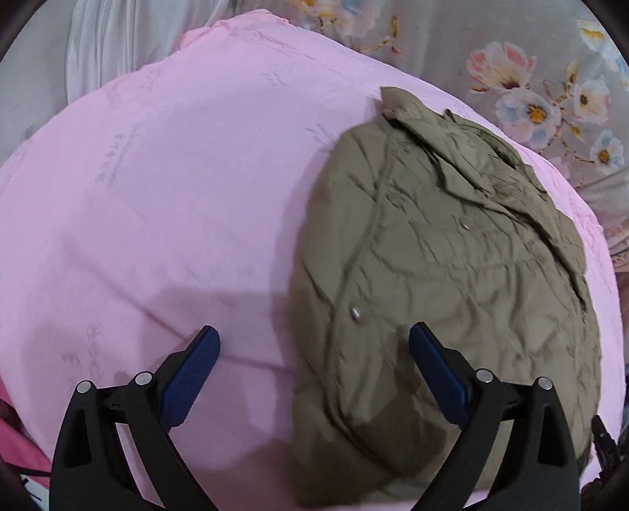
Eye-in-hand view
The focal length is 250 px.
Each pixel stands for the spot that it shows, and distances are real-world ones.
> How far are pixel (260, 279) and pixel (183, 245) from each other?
about 6.1 centimeters
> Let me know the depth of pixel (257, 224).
about 18.0 centimeters
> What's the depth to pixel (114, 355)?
about 10.4 centimeters
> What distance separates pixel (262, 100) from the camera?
about 28.6 centimeters
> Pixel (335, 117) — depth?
about 29.8 centimeters
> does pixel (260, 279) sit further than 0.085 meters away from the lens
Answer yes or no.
yes
